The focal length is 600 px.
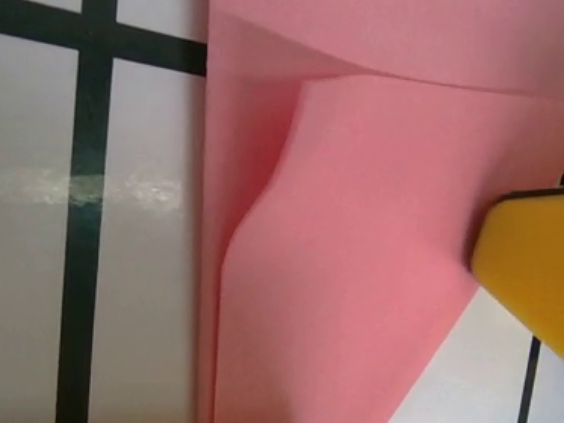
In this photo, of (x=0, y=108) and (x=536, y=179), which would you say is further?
(x=536, y=179)

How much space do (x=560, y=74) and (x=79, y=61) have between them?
93 mm

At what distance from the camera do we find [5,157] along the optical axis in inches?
2.57

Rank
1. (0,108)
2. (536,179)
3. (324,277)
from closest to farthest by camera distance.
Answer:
(0,108)
(324,277)
(536,179)

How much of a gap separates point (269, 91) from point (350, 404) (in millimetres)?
52

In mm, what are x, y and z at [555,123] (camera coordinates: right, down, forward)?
(54, -17, 119)

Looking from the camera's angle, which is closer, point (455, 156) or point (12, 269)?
point (12, 269)

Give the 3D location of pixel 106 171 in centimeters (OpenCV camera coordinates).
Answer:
(-2.1, -0.5, 7.2)

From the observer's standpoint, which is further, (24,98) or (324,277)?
(324,277)

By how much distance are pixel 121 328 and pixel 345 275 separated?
0.035 metres

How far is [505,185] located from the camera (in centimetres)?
11.2

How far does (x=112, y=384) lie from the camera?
0.245ft

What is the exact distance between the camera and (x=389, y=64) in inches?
3.67

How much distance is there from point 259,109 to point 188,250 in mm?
21

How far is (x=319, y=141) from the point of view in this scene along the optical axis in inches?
3.40

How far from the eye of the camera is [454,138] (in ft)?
0.336

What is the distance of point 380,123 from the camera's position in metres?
0.093

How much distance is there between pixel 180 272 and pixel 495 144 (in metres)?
0.063

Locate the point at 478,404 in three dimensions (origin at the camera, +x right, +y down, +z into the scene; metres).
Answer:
(0.041, 0.040, 0.120)

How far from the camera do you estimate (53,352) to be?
0.230 feet

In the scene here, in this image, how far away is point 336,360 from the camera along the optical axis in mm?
94

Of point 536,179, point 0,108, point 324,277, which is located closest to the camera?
point 0,108
